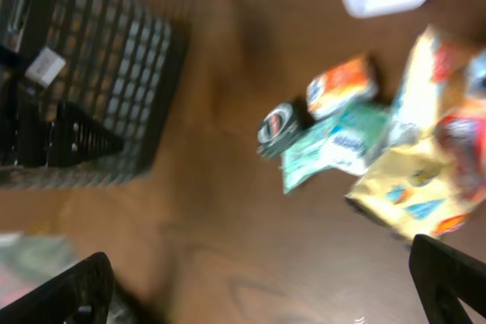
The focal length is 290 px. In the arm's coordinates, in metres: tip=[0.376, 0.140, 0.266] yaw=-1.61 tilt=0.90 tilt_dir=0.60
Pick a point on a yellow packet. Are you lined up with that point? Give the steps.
Yellow packet: pixel (408, 190)
Going straight down, the gripper lands at: (409, 247)
Gap right in the image ~ 0.020 m
Gap up in the image ~ 0.047 m
Image right, in the arm's axes = (cos(yaw), sin(yaw)) = (cos(-1.61), sin(-1.61)) = (-0.039, -0.999)
Image up, in the arm's axes = (-sin(yaw), cos(yaw)) = (0.999, -0.039)
Move = gap right * image right + gap up * image up = 0.020 * (-0.039, -0.999) + 0.047 * (0.999, -0.039) = (0.046, -0.022) m
New position = tip + move = (0.376, 0.140) + (0.046, -0.022) = (0.422, 0.118) m
Length of the move = sqrt(0.046**2 + (-0.022)**2) = 0.051 m
Lined up (within 0.02 m)? 0.051 >= 0.02, so no
